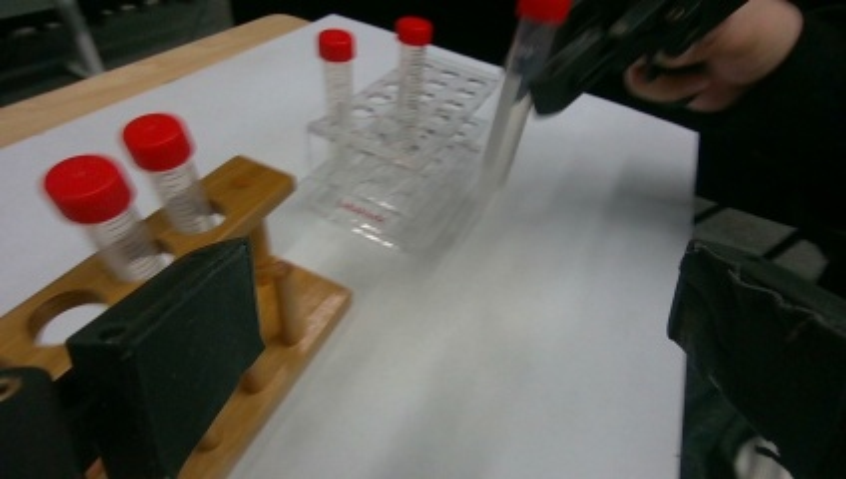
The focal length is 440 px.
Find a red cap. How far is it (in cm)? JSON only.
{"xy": [86, 186], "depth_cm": 12.5}
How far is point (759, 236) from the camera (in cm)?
128.8
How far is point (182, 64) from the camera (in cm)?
49.7
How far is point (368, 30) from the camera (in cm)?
58.3
